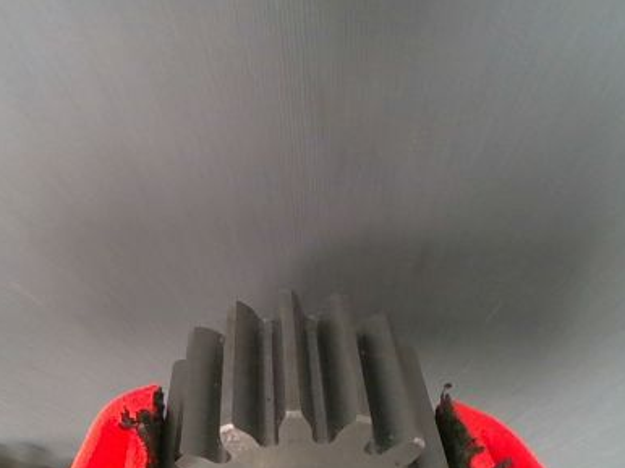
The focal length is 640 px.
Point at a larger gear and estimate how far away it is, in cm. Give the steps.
Location: (303, 446)
Edges: (165, 429), (441, 447)
Apparent span = √((441 - 165)² + (447 - 429)²) = 277 px
Physical span ≈ 3.7 cm
Depth = focal length × physical span / apparent span = 640 × 3.7 / 277 = 8.5 cm
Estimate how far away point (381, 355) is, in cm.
9.1
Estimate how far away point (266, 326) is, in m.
0.095
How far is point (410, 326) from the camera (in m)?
0.128
